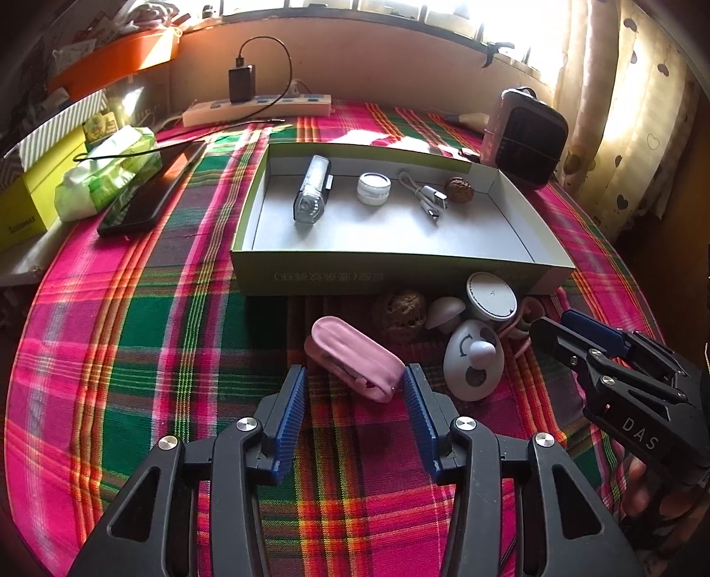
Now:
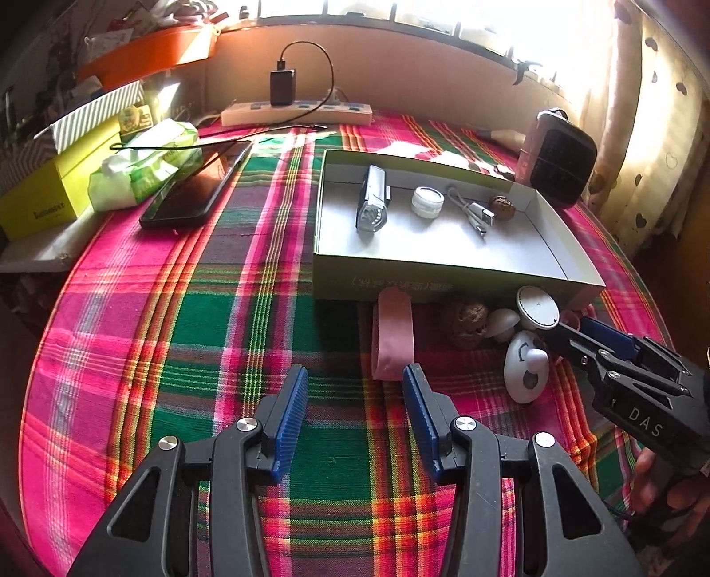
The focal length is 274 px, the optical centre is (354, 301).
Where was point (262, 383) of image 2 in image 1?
[193, 381]
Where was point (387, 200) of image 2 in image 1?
[326, 190]
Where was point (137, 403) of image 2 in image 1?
[92, 403]
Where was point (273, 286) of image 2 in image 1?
[208, 285]
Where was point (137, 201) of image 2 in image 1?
[97, 210]
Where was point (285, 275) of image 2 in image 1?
[219, 274]
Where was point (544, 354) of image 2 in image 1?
[491, 347]
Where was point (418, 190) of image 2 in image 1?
[363, 176]
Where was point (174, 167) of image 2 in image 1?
[131, 174]
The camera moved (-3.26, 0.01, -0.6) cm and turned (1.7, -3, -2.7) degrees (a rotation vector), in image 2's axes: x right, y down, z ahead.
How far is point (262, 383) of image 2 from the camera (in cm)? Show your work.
In image 1: (193, 381)
Lens distortion: too large to triangulate
Depth ≈ 12.8 cm
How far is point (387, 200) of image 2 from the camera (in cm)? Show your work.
In image 1: (326, 190)
Lens distortion: too large to triangulate
Depth ≈ 20.2 cm
